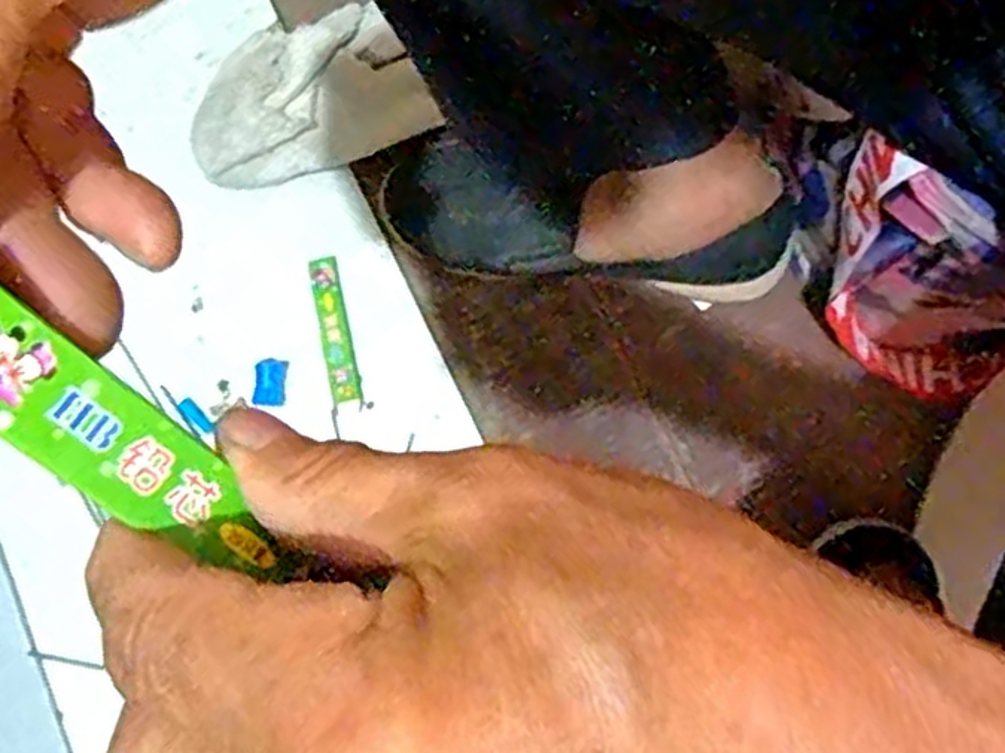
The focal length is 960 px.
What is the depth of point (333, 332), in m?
0.649
